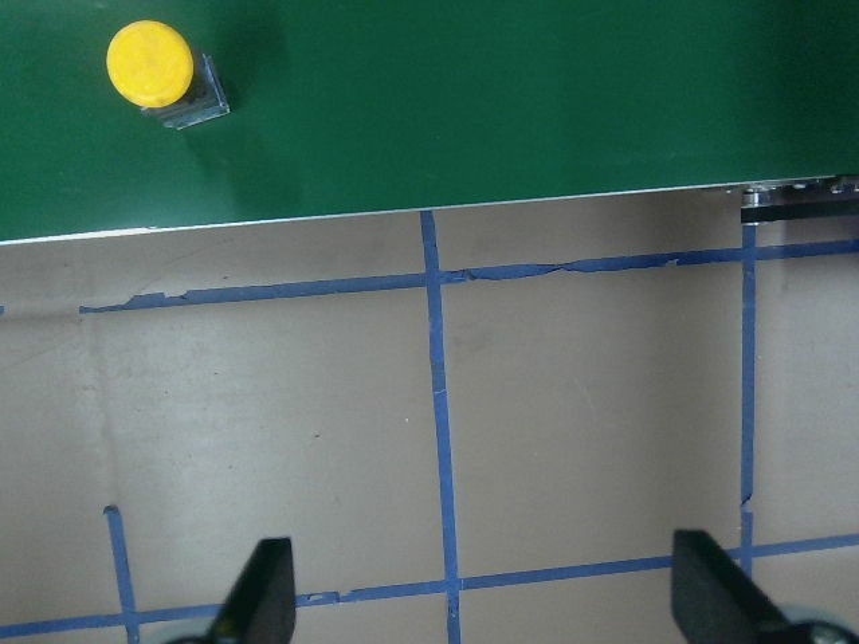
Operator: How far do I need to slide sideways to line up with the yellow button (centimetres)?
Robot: left: 15.2 cm
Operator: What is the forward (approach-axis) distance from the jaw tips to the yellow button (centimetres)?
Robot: 16.7 cm
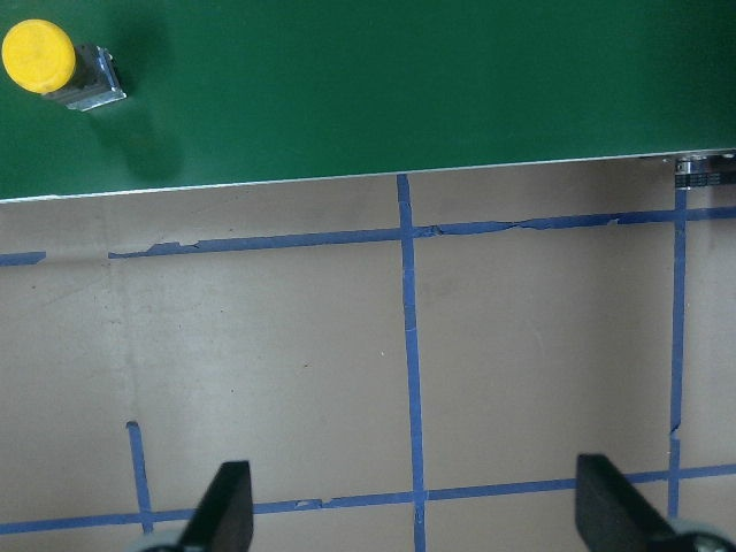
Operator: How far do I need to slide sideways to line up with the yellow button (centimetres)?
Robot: left: 19.7 cm
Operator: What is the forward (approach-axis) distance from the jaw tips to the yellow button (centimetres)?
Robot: 15.5 cm
